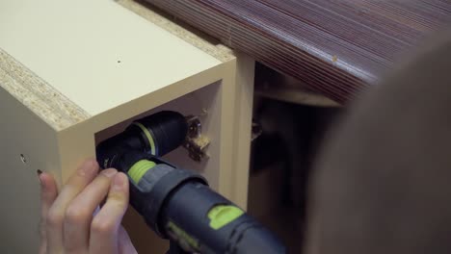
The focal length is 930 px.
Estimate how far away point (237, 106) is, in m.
0.823
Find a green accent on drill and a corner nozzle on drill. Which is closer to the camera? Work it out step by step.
Green accent on drill: at (223, 215), depth ≈ 67.3 cm
Corner nozzle on drill: at (156, 138), depth ≈ 76.3 cm
Depths: 67.3 < 76.3
Answer: green accent on drill
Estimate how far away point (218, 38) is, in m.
0.807
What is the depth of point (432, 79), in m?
0.462
